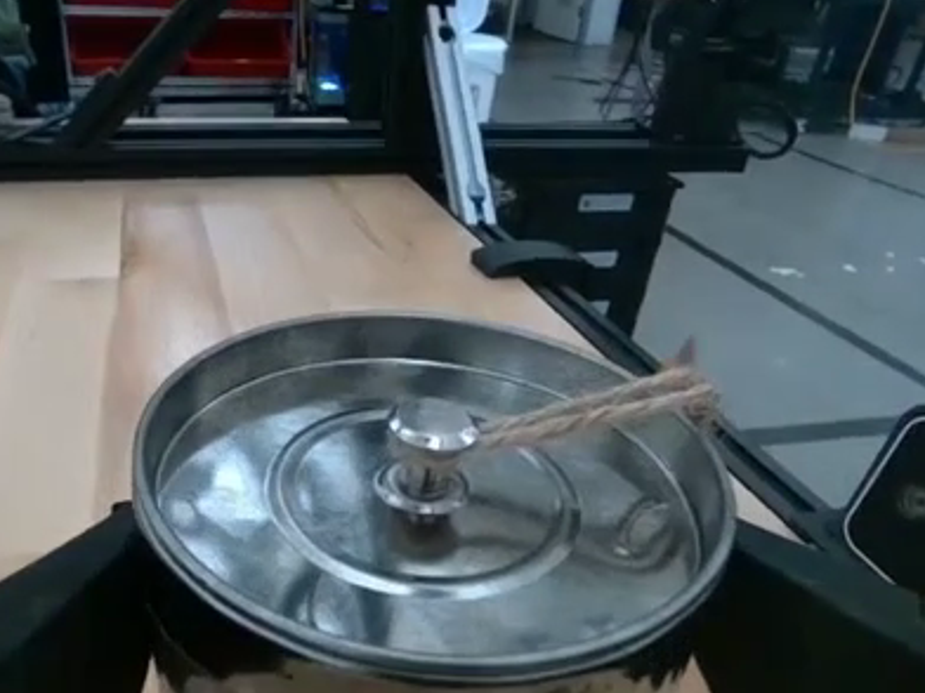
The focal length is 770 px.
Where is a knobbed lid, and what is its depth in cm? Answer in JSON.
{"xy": [425, 557], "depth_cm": 8.5}
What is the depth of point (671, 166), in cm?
57.7
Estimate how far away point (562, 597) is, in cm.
8.1
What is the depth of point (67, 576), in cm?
8.1
